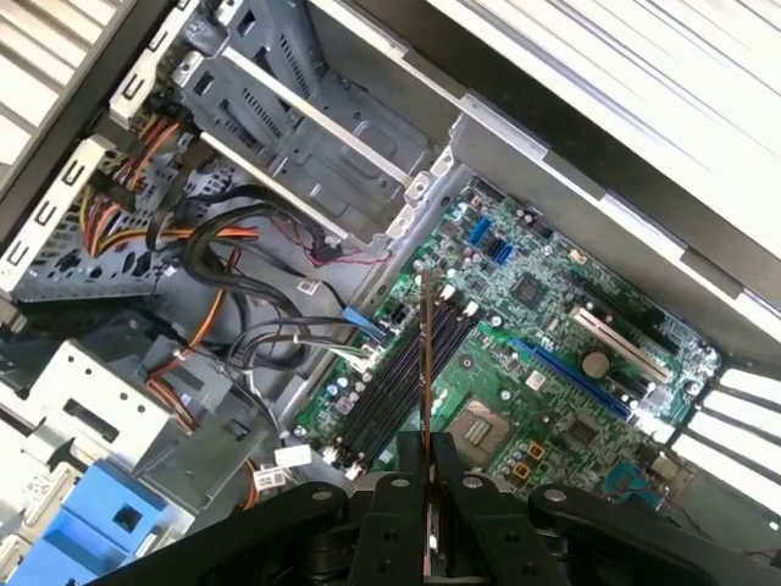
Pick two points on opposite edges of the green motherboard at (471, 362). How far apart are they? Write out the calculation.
Real size ≈ 23.9 cm
Opposite edges: (384, 299), (634, 479)
Size in the image = √((634 - 384)² + (479 - 299)²) = 308 px
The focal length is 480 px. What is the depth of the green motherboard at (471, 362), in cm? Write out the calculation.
Depth = focal length × real size / size in the image = 480 × 23.9 / 308 = 37.2 cm
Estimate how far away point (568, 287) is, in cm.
36.5
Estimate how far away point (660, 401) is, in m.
0.369
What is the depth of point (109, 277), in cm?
30.4
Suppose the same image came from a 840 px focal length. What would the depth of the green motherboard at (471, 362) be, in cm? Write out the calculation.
Depth = focal length × real size / size in the image = 840 × 23.9 / 308 = 65.2 cm
